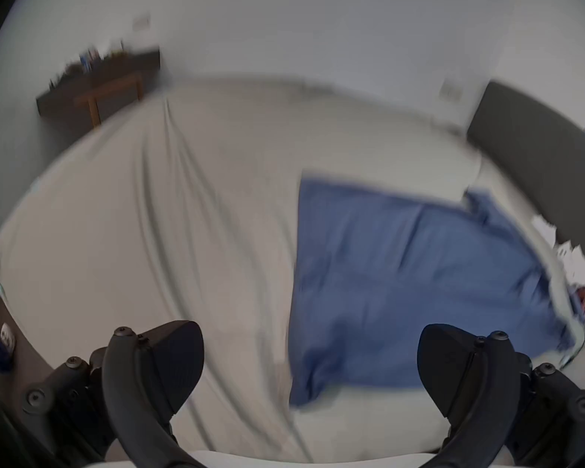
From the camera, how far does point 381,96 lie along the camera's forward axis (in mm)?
1061

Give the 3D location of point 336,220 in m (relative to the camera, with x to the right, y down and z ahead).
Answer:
(0.072, -0.021, 0.340)

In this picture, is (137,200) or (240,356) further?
(137,200)

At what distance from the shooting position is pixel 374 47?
0.84 m

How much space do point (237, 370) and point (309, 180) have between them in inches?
13.41

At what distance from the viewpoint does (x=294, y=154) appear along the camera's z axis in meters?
0.47

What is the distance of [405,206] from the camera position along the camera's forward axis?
0.37 m

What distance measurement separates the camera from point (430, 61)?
80.7cm

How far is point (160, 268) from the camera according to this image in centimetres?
25.2

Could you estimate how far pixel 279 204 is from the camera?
14.00 inches

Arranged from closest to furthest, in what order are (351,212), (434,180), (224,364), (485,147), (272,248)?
(224,364) < (272,248) < (351,212) < (434,180) < (485,147)

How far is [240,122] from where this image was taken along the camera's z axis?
562 mm

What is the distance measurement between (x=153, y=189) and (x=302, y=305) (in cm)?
33.6

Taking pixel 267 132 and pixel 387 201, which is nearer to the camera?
pixel 387 201

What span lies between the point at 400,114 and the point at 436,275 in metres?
1.05

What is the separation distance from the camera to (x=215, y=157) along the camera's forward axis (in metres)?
0.43

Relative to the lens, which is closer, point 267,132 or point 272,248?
point 272,248

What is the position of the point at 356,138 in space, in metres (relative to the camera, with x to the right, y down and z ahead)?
(0.193, -0.292, 0.584)

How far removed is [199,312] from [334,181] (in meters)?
0.34

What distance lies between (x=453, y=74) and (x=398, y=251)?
1.45m

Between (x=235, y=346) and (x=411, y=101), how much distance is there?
152.2cm

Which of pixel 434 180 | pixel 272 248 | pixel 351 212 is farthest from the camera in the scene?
pixel 434 180

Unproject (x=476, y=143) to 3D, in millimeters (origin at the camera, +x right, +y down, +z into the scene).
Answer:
(1226, -598, 969)
